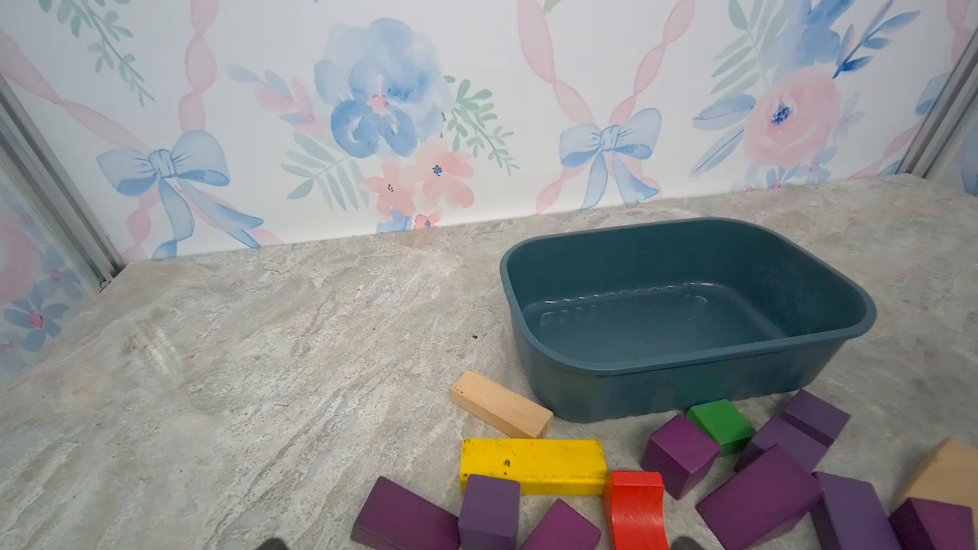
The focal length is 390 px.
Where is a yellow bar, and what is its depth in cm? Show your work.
Position in the image: (531, 466)
Endpoints: (460, 465), (607, 468)
Size in pixels = √((607 − 460)² + (468 − 465)²) = 147 px
Actual size ≈ 8.9 cm
Distance = focal length × actual size ÷ size in pixels = 390 × 8.9 ÷ 147 = 23.6 cm
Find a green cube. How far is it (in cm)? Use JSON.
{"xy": [720, 425], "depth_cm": 25.5}
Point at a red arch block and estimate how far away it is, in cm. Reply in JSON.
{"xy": [635, 519], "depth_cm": 21.4}
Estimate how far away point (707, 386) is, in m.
0.26
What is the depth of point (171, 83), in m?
0.43
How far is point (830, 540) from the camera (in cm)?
20.7
